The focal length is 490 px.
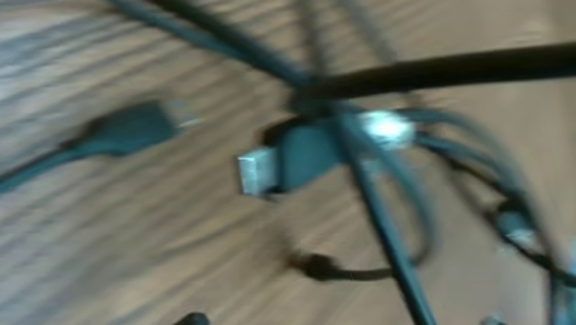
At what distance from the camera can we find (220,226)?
205mm

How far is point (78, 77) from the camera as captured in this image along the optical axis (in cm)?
16.6

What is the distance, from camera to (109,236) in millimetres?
169

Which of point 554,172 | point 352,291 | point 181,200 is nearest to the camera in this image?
point 181,200

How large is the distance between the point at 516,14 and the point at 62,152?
59.9 cm

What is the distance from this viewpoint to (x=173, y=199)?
18.9 cm

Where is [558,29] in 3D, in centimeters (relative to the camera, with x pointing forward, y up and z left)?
(78.1, 22.7, -46.0)

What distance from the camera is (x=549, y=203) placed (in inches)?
26.23

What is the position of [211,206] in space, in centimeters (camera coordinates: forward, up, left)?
(20.2, -1.8, 3.0)

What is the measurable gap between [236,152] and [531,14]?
2.037 feet

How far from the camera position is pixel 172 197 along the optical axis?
0.188 metres

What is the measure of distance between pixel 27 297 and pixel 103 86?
0.226ft

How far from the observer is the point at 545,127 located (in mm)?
684

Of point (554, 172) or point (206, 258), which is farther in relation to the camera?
point (554, 172)

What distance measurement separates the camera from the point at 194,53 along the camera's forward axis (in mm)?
202

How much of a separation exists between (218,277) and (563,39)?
80.4 cm

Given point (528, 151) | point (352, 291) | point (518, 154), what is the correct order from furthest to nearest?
point (528, 151) > point (518, 154) > point (352, 291)

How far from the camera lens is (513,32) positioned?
57.8cm

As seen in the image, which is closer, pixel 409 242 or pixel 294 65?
pixel 294 65

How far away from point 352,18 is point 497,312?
1.087 feet

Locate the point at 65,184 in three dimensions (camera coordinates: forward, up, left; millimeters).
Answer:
(160, -7, 68)

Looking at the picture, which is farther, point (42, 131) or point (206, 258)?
point (206, 258)

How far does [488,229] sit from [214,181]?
0.342 meters
